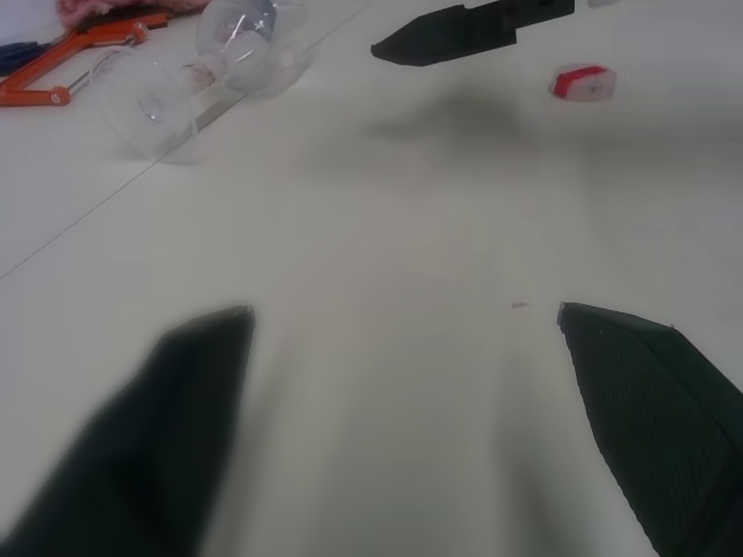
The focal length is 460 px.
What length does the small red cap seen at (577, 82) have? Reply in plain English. The longest visible dimension of the small red cap seen at (577, 82) is 4.2 cm.
